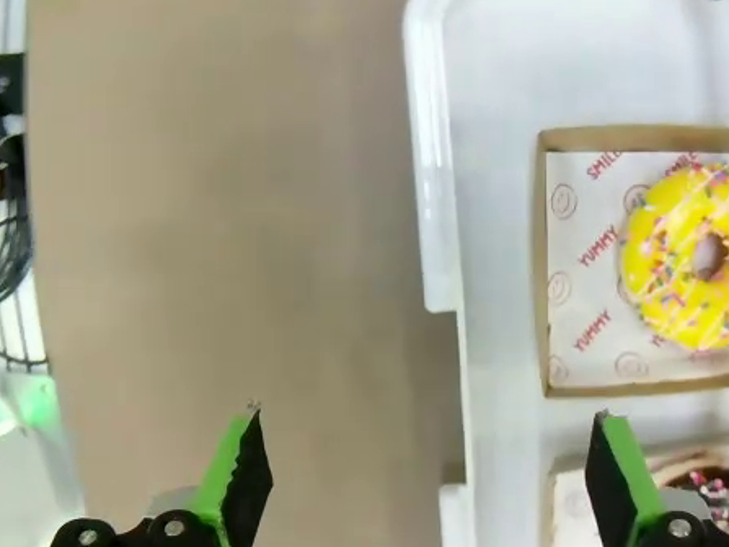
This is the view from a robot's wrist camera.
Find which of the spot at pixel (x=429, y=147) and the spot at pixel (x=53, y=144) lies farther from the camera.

the spot at pixel (x=53, y=144)

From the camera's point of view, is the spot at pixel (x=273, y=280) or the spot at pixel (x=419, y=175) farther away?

the spot at pixel (x=273, y=280)

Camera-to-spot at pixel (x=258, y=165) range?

31.6 cm

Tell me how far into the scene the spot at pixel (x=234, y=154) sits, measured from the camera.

31.7 cm

